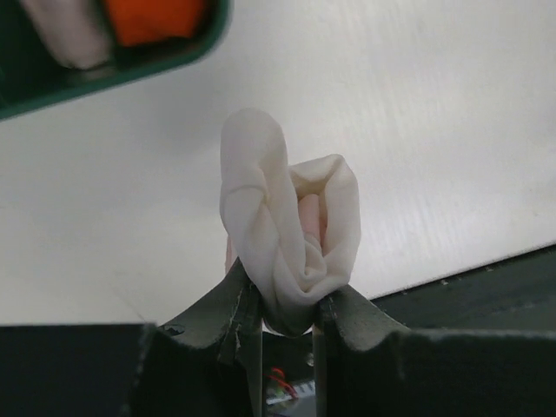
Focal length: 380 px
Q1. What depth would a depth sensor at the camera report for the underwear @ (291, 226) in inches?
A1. 4.3 in.

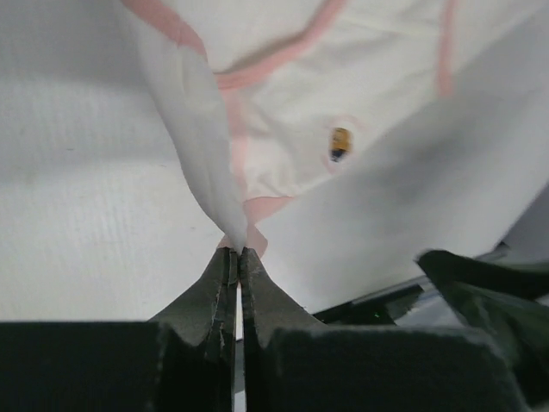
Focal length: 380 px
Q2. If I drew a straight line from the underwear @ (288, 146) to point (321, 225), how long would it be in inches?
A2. 3.9 in or so.

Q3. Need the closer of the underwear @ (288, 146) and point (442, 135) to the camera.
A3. That would be the underwear @ (288, 146).

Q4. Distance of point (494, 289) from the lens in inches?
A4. Estimated at 11.4 in.

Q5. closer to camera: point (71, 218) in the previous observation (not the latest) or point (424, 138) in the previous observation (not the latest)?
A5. Point (424, 138) in the previous observation (not the latest), I think.

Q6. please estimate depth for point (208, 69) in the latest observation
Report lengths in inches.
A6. Roughly 7.0 in.

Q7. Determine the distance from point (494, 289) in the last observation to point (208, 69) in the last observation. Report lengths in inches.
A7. About 10.2 in, straight-line.

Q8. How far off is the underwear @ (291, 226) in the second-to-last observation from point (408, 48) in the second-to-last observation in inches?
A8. It's about 8.1 in.

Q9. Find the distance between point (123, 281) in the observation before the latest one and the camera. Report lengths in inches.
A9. Somewhere near 14.7 in.

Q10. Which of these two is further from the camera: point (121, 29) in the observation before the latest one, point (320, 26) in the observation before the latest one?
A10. Point (320, 26) in the observation before the latest one sits farther back.

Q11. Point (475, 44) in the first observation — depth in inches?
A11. The camera is 10.0 in from point (475, 44) in the first observation.

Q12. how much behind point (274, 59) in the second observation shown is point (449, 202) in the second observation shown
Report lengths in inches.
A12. Point (449, 202) in the second observation shown is farther by 8.4 in.

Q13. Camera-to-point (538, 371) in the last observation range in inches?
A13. Estimated at 9.1 in.

